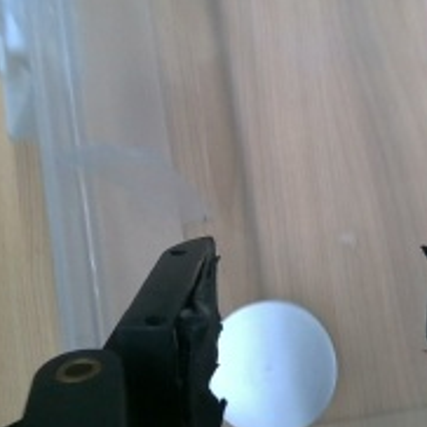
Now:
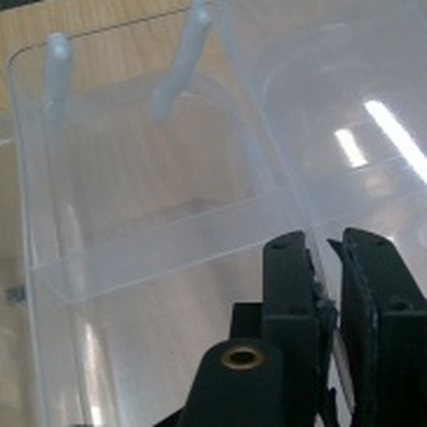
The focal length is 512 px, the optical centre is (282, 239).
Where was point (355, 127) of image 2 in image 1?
out of view
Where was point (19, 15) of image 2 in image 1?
out of view
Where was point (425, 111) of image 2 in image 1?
out of view
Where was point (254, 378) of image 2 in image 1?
on the gripper
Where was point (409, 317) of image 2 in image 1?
on the gripper
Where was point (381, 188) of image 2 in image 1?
out of view
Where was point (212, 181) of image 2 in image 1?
out of view
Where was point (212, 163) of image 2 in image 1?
out of view
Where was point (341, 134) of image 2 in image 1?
out of view
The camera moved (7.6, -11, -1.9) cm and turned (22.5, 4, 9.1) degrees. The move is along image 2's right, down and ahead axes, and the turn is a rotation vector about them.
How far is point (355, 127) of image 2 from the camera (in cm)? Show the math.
In image 1: out of view, so can't triangulate
Estimated depth ~ 35.1 cm
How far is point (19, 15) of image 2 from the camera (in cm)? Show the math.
In image 1: out of view, so can't triangulate
Estimated depth ~ 44.0 cm
